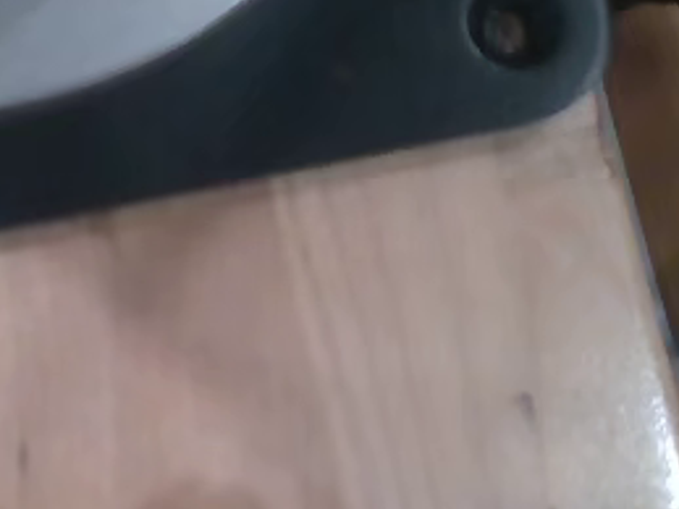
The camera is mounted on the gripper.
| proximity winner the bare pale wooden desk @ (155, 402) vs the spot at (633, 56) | the bare pale wooden desk @ (155, 402) |
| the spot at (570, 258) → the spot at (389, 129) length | 2.8 cm |
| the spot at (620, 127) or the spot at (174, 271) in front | the spot at (174, 271) |
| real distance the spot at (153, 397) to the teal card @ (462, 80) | not found |
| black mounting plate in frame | true |
